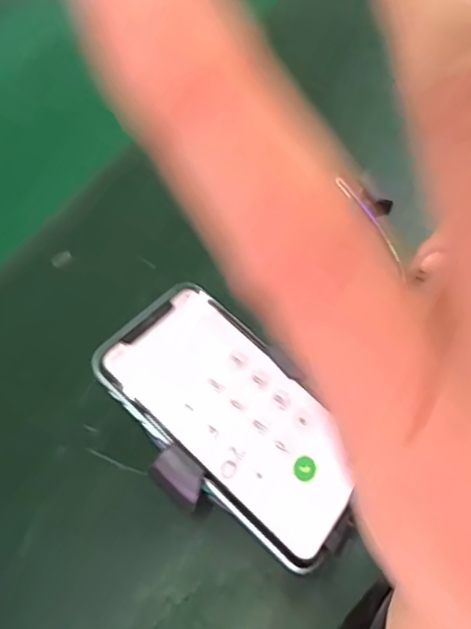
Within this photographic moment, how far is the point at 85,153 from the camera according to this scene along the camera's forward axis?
2.276 ft

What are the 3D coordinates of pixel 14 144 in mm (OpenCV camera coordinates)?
(-269, -215, 663)

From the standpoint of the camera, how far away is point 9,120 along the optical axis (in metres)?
0.65

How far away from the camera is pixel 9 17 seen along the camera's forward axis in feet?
2.00

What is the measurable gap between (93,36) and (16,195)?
23.1 centimetres

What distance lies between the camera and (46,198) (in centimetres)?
69.8

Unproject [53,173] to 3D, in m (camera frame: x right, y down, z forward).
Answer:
(-0.230, -0.188, 0.691)

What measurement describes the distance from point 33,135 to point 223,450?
1.768 feet

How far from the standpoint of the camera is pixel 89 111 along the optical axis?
2.247 feet

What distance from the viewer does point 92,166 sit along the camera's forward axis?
2.304 feet

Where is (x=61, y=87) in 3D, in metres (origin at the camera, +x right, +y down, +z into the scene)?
(-0.218, -0.292, 0.661)

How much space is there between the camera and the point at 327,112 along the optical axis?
600 millimetres

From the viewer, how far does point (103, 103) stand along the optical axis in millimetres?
693

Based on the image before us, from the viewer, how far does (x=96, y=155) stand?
2.294 feet
